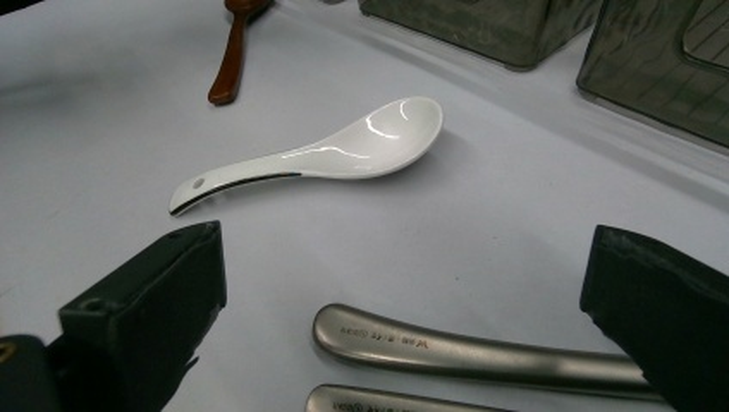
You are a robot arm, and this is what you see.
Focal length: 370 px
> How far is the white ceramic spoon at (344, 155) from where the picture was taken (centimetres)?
It's roughly 17.2 centimetres from the lens.
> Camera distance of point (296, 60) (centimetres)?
Somewhere near 25.2 centimetres.
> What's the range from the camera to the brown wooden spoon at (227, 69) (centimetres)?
It's roughly 24.6 centimetres from the lens.
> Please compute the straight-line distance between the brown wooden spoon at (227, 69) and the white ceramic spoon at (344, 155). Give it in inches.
5.1 inches
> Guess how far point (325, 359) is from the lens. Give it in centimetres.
12.5 centimetres from the camera.
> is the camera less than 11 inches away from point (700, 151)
Yes
